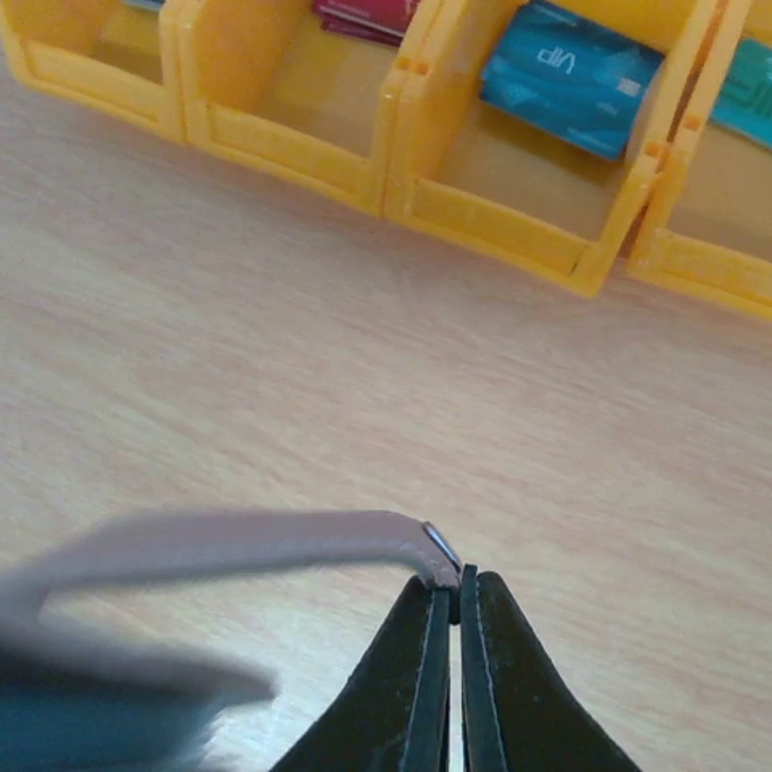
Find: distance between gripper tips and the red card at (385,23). 37.4cm
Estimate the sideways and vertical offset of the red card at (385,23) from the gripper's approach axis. 4.3cm to the left; 10.1cm up
